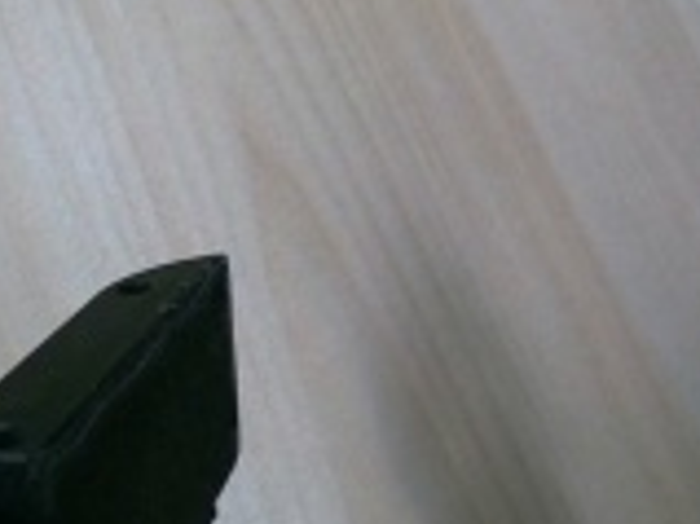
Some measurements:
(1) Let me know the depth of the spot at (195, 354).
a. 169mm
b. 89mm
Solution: b
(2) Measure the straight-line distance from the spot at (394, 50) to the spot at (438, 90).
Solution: 10mm
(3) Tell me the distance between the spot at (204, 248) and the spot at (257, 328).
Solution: 15mm
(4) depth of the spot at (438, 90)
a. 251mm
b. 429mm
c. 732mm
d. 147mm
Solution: d
